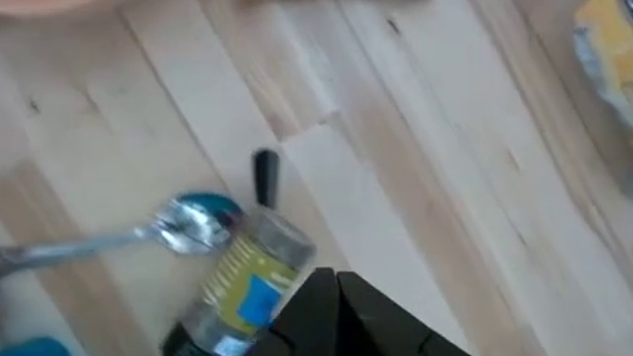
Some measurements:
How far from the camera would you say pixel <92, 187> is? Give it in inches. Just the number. 11.7
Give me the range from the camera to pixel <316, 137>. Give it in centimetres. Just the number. 31.6
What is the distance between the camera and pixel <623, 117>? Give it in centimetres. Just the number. 31.6
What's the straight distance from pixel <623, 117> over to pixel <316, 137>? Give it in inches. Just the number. 7.7
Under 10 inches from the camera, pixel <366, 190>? Nope.
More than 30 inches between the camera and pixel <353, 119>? Nope.
